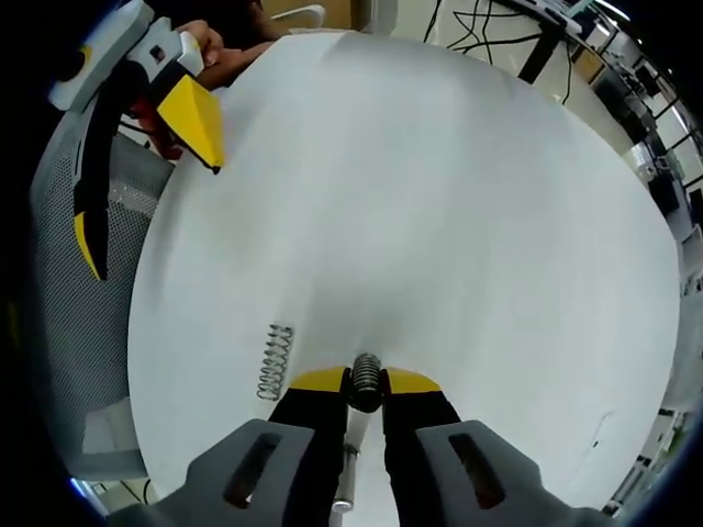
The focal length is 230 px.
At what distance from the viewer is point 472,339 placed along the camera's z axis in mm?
141

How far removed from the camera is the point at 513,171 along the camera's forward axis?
16.3cm

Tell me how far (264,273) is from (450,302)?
0.127 m

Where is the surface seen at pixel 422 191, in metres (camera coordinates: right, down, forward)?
(0.046, -0.056, 0.159)

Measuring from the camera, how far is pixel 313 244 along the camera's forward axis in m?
0.153

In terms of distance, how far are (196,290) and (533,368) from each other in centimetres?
27.4

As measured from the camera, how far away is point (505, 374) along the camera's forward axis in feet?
0.443

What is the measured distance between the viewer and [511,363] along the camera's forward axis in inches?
5.37

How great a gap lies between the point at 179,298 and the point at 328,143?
0.579 ft

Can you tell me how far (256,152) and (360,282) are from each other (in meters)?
0.142

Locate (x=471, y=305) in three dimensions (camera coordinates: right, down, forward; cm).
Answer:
(7.6, 2.6, 14.5)

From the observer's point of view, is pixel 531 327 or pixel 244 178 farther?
pixel 244 178

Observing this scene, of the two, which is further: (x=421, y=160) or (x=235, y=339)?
(x=421, y=160)

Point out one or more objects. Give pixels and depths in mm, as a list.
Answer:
- spring (367,379): 101 mm

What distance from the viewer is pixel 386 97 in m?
0.177

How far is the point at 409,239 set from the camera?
0.153 meters

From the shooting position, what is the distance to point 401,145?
16.6cm
